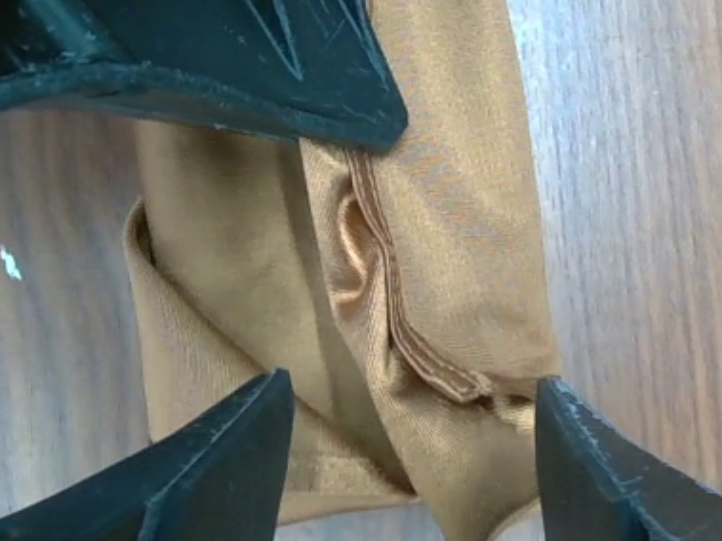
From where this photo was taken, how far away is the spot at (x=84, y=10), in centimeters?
10.9 centimeters

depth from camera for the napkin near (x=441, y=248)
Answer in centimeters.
17.5 centimeters

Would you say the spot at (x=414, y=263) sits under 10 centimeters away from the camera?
no

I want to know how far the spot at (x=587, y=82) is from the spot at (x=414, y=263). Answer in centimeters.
7.6 centimeters

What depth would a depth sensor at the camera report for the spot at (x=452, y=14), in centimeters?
18.3 centimeters

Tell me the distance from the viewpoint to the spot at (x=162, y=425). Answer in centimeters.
19.0 centimeters

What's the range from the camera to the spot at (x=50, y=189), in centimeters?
19.7 centimeters

